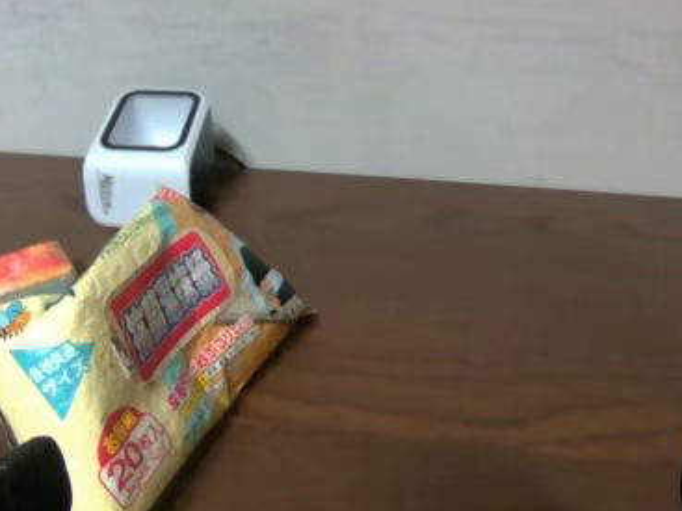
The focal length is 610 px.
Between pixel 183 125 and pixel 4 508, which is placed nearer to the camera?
pixel 4 508

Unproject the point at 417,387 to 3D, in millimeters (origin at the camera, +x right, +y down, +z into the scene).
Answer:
(45, 77, 349)

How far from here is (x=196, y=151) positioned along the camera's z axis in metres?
0.509

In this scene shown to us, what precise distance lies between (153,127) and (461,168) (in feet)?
0.975

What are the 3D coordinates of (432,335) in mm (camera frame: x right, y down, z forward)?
(60, 53, 394)

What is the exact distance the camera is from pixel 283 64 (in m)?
0.584

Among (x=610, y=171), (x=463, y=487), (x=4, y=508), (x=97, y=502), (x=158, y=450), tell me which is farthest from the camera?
(x=610, y=171)

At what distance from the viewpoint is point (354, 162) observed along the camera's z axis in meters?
0.625

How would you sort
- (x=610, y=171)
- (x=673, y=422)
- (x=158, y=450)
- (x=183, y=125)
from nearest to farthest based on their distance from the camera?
(x=158, y=450) < (x=673, y=422) < (x=183, y=125) < (x=610, y=171)

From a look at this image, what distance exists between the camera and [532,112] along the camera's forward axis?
1.882 feet

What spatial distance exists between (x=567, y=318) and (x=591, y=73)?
0.265m

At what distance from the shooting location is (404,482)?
0.291 m

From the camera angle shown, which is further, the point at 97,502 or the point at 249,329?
the point at 249,329

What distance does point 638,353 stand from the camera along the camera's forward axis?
376mm

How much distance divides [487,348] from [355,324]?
0.288ft

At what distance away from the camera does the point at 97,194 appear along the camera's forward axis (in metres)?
0.504

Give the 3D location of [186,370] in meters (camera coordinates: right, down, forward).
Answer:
(-0.075, 0.056, 0.295)

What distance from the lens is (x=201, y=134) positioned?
52.3 cm

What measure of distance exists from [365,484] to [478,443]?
65mm

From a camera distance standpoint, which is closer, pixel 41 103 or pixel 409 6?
pixel 409 6

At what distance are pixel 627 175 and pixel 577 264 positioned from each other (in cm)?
17.8

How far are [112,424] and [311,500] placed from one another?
0.100 metres

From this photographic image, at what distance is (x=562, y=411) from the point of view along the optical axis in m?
0.332
